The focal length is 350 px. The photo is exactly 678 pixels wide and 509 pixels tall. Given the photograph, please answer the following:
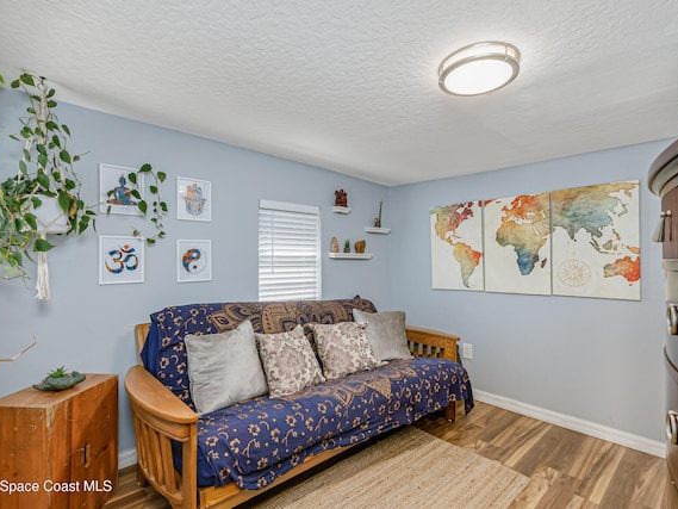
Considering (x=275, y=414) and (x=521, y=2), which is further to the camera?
(x=275, y=414)

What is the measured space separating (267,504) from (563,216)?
3.02 m

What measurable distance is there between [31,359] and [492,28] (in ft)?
9.13

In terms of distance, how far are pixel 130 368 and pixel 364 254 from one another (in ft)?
7.75

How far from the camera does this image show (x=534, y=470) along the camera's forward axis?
7.68 ft

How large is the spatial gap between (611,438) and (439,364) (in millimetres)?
1391

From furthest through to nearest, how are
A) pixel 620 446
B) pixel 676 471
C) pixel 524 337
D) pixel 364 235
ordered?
1. pixel 364 235
2. pixel 524 337
3. pixel 620 446
4. pixel 676 471

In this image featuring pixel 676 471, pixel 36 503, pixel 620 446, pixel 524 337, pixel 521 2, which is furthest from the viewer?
pixel 524 337

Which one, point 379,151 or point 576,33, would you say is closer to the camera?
point 576,33

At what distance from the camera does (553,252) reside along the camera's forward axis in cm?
304

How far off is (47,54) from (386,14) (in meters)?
1.52

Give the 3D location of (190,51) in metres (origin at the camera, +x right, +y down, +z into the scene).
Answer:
(-0.66, -0.89, 1.54)

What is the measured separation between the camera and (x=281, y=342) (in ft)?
8.03

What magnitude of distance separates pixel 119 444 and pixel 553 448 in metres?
3.02

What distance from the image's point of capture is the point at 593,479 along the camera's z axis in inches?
88.8

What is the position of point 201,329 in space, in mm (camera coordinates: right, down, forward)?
(-909, 497, 2325)

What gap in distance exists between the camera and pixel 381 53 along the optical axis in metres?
1.55

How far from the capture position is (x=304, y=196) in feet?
11.0

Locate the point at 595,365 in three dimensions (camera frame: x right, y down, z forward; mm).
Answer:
(2035, 883, 2848)

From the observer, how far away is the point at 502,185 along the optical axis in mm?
3379

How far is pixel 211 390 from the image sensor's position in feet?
6.76

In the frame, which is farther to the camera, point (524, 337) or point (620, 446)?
point (524, 337)

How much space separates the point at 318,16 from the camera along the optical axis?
1319 millimetres
